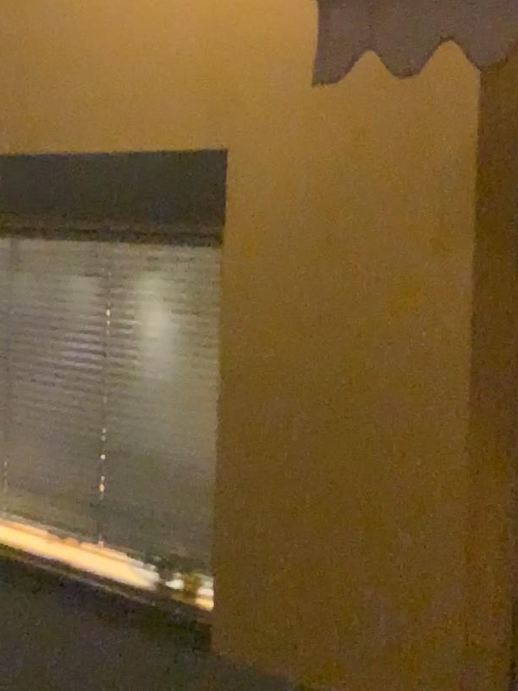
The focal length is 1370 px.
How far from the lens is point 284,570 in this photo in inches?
191

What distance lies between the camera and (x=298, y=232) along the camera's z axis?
187 inches

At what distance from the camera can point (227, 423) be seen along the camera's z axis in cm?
500

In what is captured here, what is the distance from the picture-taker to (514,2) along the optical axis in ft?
8.33

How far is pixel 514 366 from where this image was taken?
4386 millimetres

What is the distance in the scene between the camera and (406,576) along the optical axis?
177 inches
